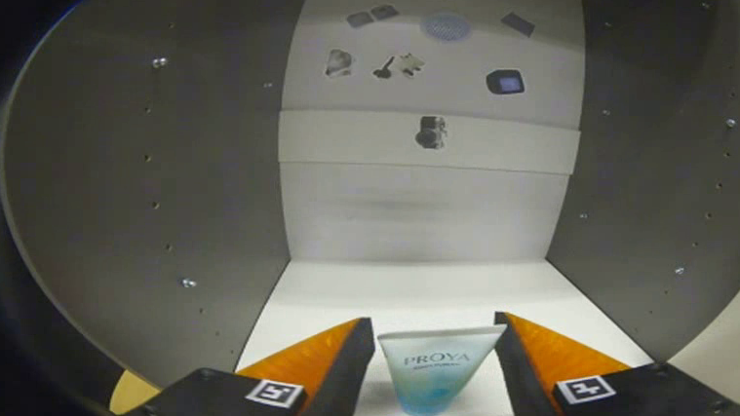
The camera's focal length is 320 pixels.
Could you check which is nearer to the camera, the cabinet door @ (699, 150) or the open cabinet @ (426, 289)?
the cabinet door

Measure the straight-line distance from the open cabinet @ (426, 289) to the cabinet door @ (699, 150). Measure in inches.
13.4 inches

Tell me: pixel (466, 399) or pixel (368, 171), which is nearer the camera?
pixel (466, 399)

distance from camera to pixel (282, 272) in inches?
15.3 inches

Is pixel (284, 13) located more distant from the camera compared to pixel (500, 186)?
no

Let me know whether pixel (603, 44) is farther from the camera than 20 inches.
no

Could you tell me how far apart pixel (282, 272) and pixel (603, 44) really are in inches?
20.9 inches

